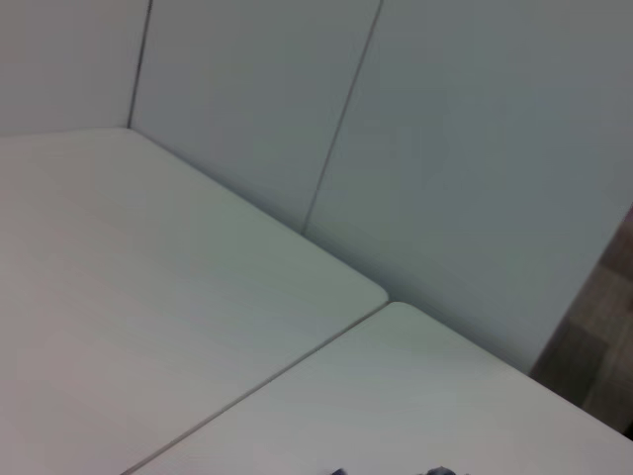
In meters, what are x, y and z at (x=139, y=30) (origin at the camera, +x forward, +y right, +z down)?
(0.997, -0.278, -0.345)

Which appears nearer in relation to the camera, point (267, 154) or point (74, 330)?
point (74, 330)

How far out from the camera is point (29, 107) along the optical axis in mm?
917

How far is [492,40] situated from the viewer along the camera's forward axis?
731 millimetres

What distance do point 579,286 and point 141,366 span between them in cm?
52.4

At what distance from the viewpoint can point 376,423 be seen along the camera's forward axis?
610 millimetres

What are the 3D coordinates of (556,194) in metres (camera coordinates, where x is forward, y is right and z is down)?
(0.735, 0.298, -0.056)

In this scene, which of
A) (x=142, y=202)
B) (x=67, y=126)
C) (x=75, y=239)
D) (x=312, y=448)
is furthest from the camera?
(x=67, y=126)

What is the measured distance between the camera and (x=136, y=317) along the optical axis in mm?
644

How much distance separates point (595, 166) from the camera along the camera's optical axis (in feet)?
2.312

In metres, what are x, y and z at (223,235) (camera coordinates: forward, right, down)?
(0.851, -0.123, -0.008)

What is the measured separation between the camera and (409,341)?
755 millimetres

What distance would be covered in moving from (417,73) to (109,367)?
51.9cm

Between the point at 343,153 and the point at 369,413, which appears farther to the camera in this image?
the point at 343,153

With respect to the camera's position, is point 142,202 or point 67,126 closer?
point 142,202

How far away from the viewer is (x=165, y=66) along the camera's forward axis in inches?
39.64

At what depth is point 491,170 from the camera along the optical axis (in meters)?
0.768

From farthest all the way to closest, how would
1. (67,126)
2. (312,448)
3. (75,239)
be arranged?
(67,126) > (75,239) > (312,448)

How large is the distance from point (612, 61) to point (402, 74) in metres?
0.249

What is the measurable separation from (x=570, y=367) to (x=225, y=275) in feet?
5.789

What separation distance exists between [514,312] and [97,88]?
73.3cm

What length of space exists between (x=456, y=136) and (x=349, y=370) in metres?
0.334

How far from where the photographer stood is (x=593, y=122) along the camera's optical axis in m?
0.695
